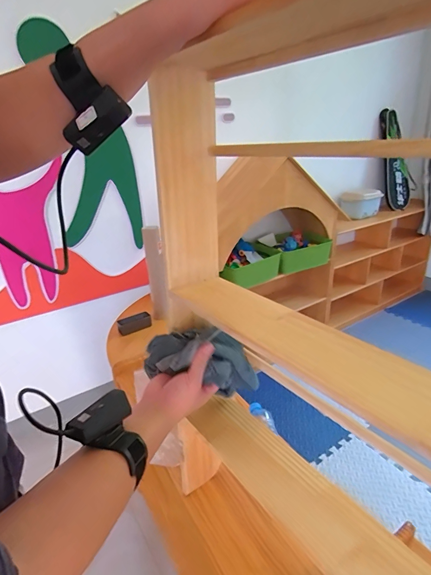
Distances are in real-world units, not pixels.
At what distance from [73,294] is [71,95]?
1262 mm

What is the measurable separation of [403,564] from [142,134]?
1.501 meters

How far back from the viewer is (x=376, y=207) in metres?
2.061

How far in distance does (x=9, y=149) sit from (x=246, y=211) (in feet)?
4.283

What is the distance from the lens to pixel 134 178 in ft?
4.931

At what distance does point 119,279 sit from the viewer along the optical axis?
150.0cm

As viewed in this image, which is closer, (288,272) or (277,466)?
(277,466)

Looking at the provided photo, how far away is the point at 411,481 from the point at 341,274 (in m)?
1.311

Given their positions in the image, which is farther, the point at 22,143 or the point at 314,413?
the point at 314,413

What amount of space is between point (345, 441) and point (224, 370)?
1.203 meters

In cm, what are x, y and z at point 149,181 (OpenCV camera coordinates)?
(-29.1, -46.5, 150.8)

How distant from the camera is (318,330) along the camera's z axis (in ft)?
1.365

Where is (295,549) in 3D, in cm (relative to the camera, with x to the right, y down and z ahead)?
(14.7, 48.0, 62.9)

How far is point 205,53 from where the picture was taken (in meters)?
0.443

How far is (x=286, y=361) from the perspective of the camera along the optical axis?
364mm

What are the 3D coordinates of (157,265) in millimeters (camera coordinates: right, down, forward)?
(-226, -86, 1342)

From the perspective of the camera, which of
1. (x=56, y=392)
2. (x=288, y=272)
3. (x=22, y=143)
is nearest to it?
(x=22, y=143)

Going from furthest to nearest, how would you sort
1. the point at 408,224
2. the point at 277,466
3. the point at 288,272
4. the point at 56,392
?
the point at 408,224 > the point at 288,272 > the point at 56,392 > the point at 277,466

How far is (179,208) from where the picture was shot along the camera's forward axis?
1.691 feet

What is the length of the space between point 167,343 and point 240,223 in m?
1.176

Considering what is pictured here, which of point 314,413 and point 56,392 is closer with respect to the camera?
point 56,392

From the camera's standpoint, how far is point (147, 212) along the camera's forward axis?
1544mm

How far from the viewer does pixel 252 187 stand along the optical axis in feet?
5.151
